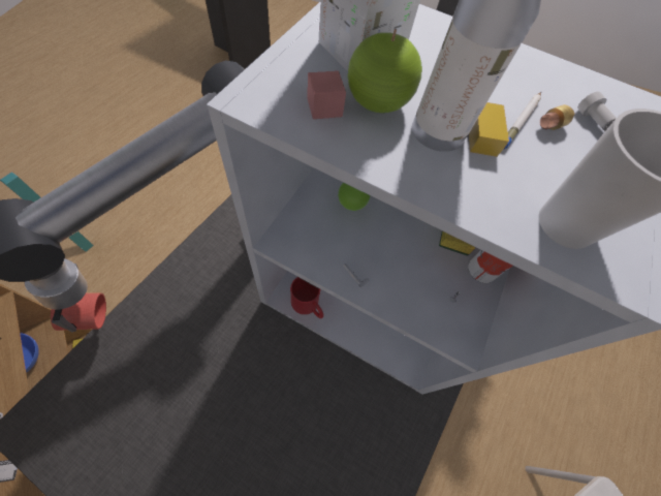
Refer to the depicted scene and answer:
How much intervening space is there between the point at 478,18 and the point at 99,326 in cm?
87.0

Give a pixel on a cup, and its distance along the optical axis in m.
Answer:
[609,184], 0.246 m

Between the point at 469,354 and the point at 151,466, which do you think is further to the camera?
the point at 151,466

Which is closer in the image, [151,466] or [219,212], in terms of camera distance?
[151,466]

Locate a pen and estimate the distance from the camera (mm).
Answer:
[523, 118], 377 mm

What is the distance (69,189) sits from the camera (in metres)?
0.509

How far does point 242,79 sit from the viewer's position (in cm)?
37.9

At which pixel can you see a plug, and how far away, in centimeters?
[557, 117], 36.7 centimeters

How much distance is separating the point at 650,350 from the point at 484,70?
8.092 feet

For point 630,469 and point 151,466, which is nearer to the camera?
point 151,466

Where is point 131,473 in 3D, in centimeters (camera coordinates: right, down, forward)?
(-41.3, 46.8, 71.6)

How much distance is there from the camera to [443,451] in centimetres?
161.6

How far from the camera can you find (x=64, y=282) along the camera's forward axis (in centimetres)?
61.5

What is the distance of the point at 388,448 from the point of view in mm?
778

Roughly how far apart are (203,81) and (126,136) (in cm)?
215.2

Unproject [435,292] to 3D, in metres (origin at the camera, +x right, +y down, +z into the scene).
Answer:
(0.187, 0.080, 0.615)

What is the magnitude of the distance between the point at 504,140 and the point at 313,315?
653 mm

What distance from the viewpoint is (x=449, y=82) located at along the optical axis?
0.963 ft

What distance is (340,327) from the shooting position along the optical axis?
2.889 feet

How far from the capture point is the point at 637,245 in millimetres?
322

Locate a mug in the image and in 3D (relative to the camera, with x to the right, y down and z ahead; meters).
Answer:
(85,312), at (-0.508, 0.134, 0.714)
